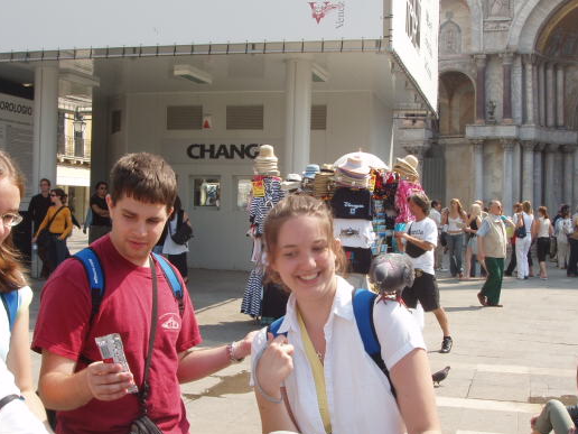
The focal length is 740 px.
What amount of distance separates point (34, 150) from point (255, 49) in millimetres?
5735

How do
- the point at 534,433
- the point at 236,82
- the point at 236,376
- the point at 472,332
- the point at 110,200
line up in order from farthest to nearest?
the point at 236,82
the point at 472,332
the point at 236,376
the point at 534,433
the point at 110,200

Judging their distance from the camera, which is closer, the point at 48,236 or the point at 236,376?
the point at 236,376

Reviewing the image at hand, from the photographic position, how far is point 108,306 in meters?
2.59

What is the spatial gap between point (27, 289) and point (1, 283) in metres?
0.11

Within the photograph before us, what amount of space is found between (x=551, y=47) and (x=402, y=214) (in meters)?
27.8

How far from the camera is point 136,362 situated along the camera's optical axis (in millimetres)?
2604

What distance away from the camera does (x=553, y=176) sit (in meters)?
33.6

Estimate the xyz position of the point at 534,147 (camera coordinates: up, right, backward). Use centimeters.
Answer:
(308, 1089, -3270)

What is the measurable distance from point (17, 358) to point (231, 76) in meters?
13.3

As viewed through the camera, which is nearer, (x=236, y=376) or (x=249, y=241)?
(x=236, y=376)

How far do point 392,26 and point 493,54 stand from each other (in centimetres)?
2318

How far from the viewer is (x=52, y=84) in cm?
1478

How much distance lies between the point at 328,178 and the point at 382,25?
3.51 metres

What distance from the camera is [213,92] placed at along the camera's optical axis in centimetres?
1706

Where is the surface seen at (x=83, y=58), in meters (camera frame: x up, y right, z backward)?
(2.74, -3.57, -12.96)

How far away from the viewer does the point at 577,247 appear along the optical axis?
20.1m

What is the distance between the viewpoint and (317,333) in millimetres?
2349

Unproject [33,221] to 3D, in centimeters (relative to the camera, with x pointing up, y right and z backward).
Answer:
(-9, -495, -1437)

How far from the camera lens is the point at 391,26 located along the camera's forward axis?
36.3 feet

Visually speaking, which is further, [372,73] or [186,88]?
[186,88]

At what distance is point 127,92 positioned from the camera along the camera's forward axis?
17.7 meters

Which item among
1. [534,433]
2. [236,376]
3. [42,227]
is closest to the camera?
[534,433]
